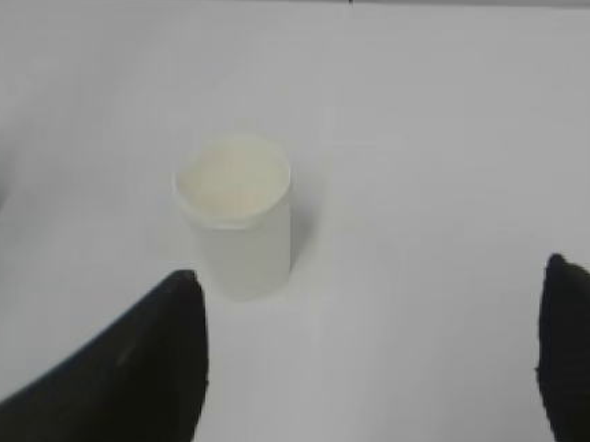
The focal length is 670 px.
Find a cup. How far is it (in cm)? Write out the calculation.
Pixel: (232, 190)
Endpoints: (214, 142), (281, 285)
Size in the image = √((281 - 214)² + (285 - 142)²) = 158 px
Physical size ≈ 10.4 cm
Distance = focal length × physical size / size in the image = 670 × 10.4 / 158 = 44.1 cm
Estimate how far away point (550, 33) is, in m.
0.669
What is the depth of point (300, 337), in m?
0.426
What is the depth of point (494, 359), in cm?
41.3
